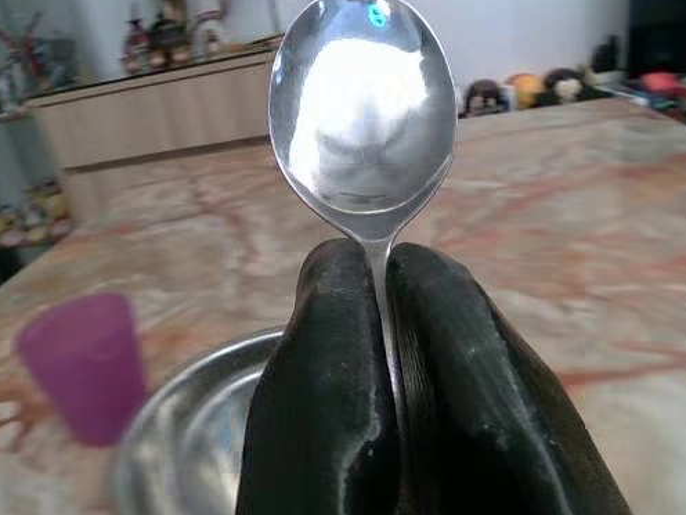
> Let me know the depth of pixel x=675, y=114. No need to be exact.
111 centimeters
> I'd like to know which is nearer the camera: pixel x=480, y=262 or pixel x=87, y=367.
pixel x=87, y=367
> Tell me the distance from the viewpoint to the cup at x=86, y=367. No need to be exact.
31 centimeters
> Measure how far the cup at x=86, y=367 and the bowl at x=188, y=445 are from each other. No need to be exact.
8 centimeters
